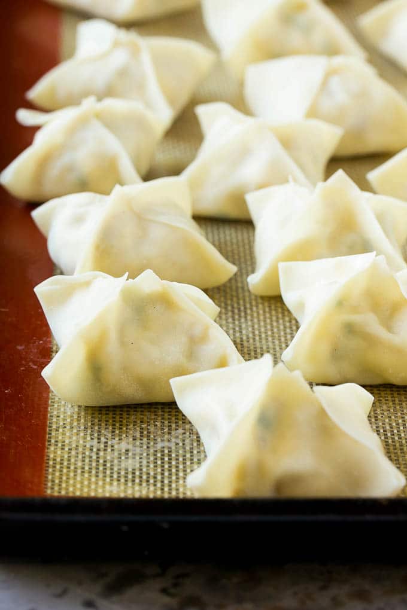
Give me the range from the camera to the folded wonton wrapper at pixel (x=128, y=337).
A. 41cm
B. 58cm
C. 82cm
D. 29cm
A.
